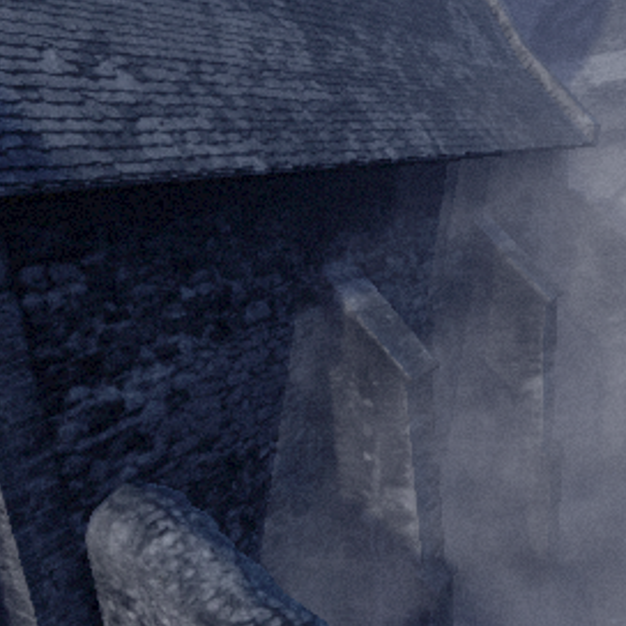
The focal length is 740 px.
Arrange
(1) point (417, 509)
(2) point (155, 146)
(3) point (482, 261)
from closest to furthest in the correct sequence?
(2) point (155, 146)
(1) point (417, 509)
(3) point (482, 261)

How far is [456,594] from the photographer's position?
38.4 feet

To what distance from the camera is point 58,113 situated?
5321 mm

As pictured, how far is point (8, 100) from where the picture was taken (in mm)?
5091

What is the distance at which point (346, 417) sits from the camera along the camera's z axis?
820 cm

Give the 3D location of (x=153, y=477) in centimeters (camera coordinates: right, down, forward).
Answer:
(-134, 140, 599)

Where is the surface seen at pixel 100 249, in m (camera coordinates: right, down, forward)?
(-1.57, -0.41, 5.61)

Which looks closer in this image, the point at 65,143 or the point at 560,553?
the point at 65,143

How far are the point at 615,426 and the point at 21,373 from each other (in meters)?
14.0

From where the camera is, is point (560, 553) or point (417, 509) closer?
point (417, 509)

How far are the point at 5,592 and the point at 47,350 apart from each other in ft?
5.93

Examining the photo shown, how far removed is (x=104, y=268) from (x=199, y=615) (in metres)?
2.64

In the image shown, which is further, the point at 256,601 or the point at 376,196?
the point at 376,196

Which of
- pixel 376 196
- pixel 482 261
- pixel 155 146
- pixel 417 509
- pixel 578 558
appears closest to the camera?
pixel 155 146

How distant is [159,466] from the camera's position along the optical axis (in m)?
6.06

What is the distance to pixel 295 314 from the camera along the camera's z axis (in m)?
7.71

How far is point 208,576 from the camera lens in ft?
16.4

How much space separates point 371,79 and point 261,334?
387 cm

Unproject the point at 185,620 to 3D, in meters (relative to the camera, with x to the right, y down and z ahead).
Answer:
(-0.90, 2.15, 4.81)

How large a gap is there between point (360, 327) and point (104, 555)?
3709 mm

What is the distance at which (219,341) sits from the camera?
672cm

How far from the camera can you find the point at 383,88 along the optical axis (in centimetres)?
952

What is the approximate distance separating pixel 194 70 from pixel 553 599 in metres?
9.46
